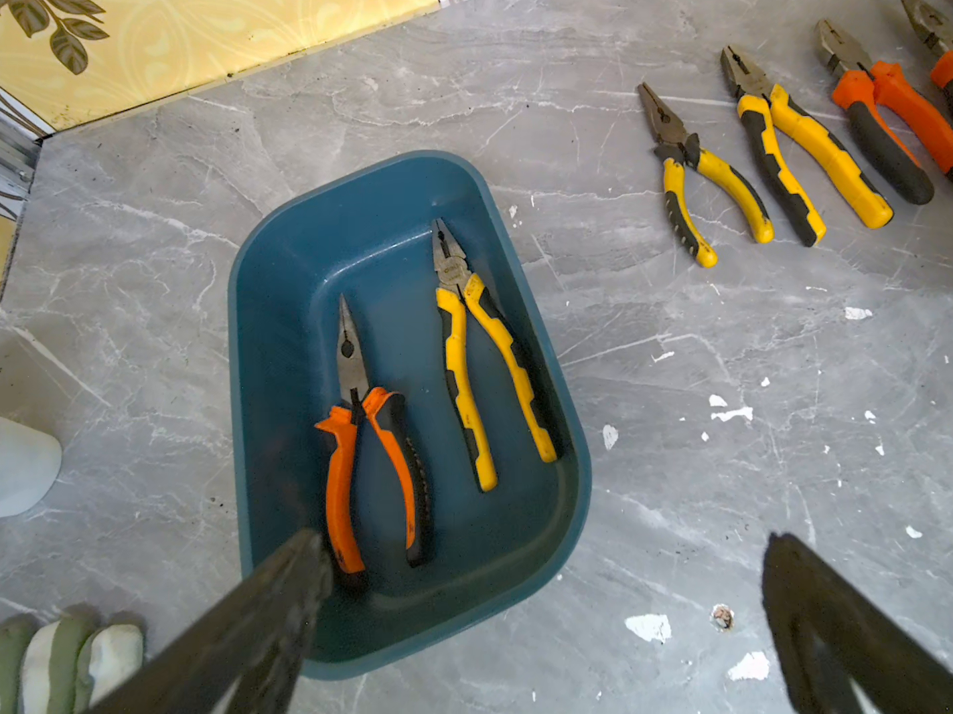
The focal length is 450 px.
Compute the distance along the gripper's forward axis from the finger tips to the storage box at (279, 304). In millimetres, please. 199
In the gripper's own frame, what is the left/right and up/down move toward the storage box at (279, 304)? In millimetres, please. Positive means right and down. [-168, 45]
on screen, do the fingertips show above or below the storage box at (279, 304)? below
